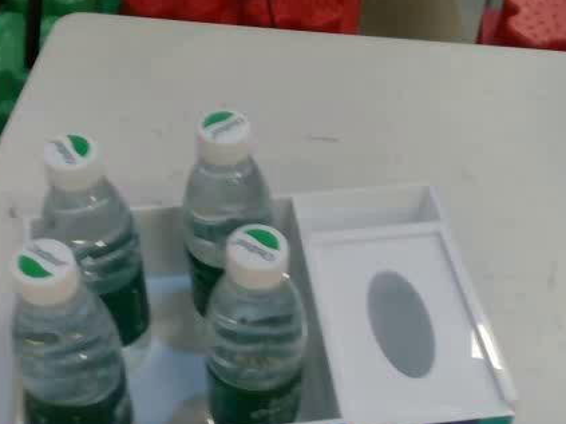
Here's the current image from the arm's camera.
Looking at the picture, what's the actual width of the white cap @ (x=256, y=248)? (in centimeters) -> 3.1 centimeters
Could you check which is nearer to the camera, the box @ (x=375, y=421) or the white cap @ (x=256, y=248)? -> the white cap
